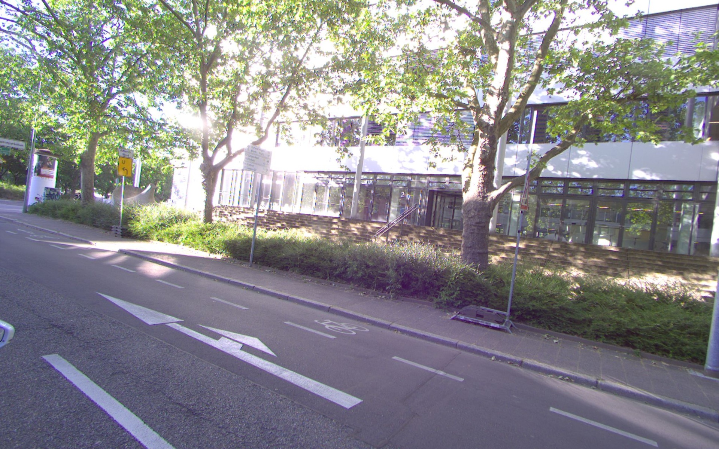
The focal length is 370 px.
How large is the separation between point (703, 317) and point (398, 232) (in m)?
12.3

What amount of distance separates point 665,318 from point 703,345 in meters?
0.69

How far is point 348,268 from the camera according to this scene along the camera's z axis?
9743mm

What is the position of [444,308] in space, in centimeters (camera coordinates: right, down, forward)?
(184, 157, 820)

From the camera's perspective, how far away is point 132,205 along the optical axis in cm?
1679

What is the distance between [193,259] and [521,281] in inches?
375

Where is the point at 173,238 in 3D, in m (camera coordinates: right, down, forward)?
(-7.05, 0.14, 13.90)

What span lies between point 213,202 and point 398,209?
1326 centimetres

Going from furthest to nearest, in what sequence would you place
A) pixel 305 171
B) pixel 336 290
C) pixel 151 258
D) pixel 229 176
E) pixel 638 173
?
pixel 229 176 → pixel 305 171 → pixel 638 173 → pixel 151 258 → pixel 336 290

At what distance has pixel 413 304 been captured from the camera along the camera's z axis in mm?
8472

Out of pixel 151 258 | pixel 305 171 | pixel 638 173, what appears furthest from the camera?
pixel 305 171

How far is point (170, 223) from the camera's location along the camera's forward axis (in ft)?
49.1

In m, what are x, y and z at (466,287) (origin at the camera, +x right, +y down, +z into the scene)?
(2.29, 1.11, 8.05)

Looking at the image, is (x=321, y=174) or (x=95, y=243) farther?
(x=321, y=174)

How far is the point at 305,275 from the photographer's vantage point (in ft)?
34.6

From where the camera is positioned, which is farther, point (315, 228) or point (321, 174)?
point (321, 174)

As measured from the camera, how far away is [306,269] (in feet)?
34.7

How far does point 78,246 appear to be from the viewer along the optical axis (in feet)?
39.3

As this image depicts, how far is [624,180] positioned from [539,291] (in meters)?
13.5

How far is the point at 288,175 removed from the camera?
34.5 meters

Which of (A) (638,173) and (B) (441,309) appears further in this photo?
(A) (638,173)

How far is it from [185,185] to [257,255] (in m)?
28.1

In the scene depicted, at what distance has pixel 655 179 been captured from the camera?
54.6 ft
